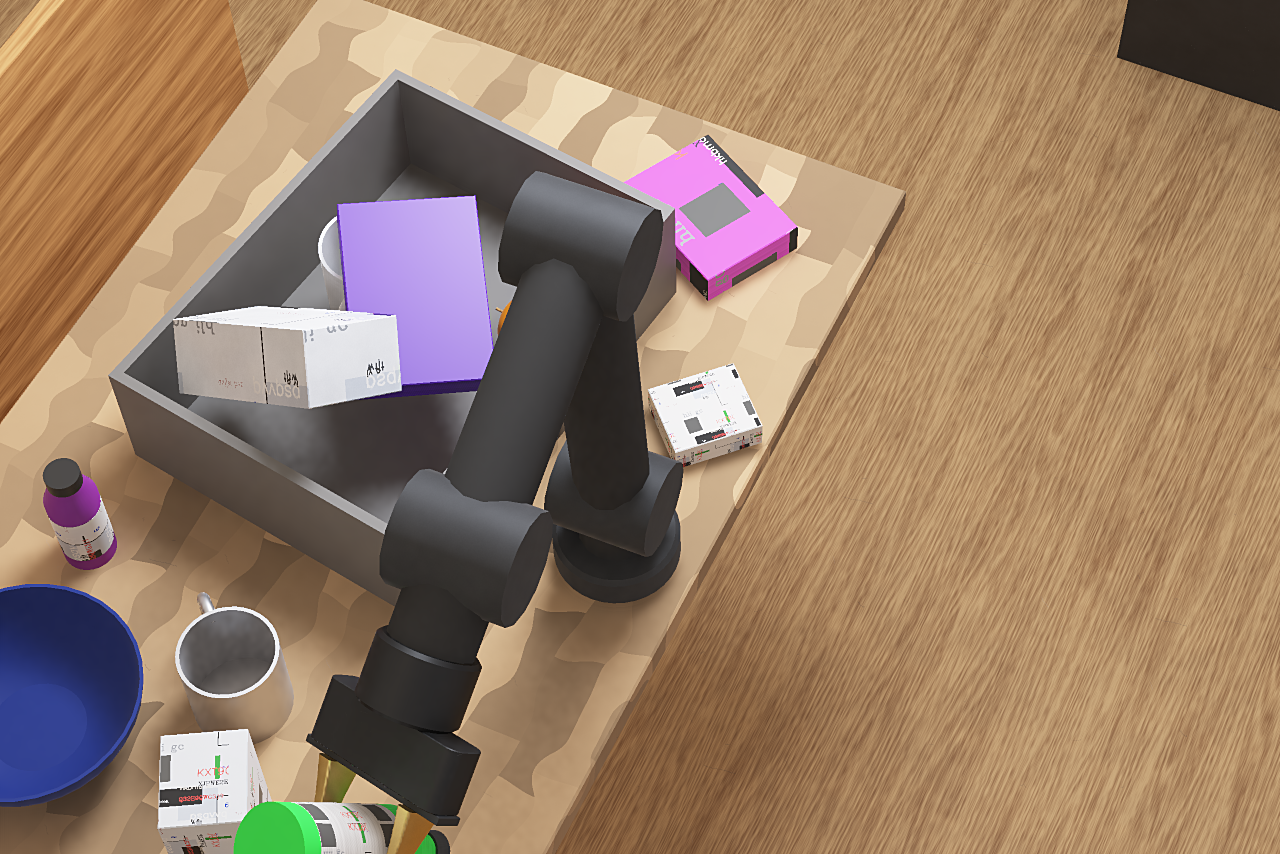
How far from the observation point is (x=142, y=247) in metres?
2.299

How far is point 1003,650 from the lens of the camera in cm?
285.5

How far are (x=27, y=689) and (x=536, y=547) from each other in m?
0.598

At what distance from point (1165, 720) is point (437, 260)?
3.710ft

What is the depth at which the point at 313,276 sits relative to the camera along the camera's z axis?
2.272 metres

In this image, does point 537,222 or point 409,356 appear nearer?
point 537,222

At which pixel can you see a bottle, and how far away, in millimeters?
(78,515), 2041 millimeters

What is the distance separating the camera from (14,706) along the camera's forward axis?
2.032m

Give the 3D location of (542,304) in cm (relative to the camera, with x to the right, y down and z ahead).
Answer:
(-6.5, -8.2, 167.5)

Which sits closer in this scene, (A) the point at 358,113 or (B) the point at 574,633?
(B) the point at 574,633

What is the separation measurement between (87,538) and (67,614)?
0.227 ft

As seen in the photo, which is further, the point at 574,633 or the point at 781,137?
the point at 781,137

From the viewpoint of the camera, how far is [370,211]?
211.4 centimetres

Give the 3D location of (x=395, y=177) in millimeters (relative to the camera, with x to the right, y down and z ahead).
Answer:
(-228, -232, 2330)

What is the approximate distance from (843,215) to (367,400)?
18.56 inches

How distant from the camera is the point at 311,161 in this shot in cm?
219.5

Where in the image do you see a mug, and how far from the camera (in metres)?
[234, 671], 2.046 metres

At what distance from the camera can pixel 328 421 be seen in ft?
7.161

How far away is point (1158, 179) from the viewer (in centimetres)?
323.4
